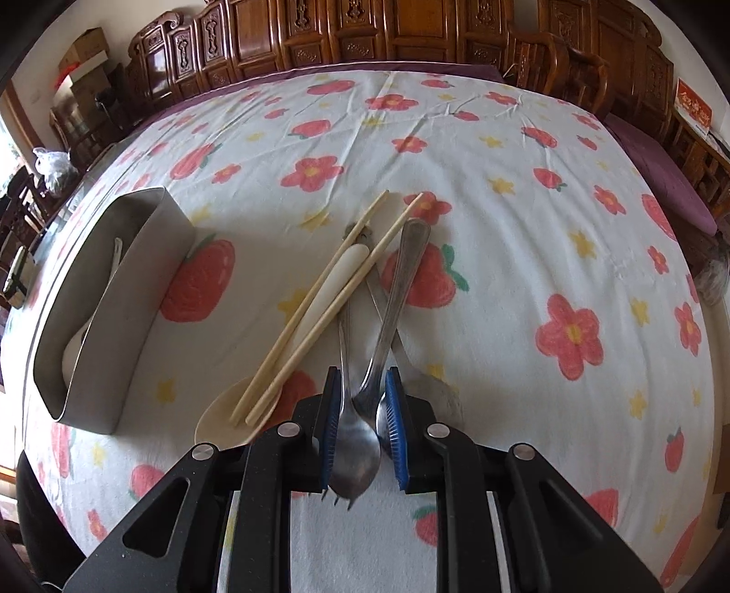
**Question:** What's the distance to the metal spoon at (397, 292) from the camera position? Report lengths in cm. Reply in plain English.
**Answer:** 16.5 centimeters from the camera.

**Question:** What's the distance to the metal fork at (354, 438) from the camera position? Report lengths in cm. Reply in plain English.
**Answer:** 12.3 centimeters from the camera.

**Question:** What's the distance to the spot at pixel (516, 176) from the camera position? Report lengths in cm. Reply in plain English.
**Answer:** 20.9 centimeters from the camera.

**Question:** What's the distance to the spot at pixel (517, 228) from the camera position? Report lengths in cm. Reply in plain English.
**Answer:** 18.1 centimeters from the camera.

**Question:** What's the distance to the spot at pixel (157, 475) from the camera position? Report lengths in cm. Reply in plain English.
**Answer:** 12.3 centimeters from the camera.

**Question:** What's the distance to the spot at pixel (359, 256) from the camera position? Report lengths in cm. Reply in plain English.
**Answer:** 17.0 centimeters from the camera.

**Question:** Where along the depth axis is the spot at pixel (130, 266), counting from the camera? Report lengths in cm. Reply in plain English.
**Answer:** It's about 14.7 centimeters away.

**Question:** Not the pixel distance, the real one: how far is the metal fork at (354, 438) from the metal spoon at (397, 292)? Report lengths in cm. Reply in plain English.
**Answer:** It comes to 8.6 centimeters.

